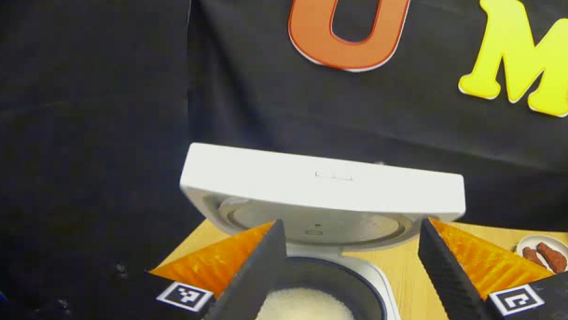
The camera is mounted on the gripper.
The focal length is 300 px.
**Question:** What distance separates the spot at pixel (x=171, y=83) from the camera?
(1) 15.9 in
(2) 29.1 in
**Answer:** 2

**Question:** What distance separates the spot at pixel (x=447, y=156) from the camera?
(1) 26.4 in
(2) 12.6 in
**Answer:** 1

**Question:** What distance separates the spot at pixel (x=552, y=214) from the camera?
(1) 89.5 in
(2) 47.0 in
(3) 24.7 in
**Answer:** 3

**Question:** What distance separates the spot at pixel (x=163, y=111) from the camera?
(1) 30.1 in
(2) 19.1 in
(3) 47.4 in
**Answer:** 1

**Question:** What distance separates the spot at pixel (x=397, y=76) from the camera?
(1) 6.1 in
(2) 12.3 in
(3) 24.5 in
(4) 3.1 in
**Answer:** 3

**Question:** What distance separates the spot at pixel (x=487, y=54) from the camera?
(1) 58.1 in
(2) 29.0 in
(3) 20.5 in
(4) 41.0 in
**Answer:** 3

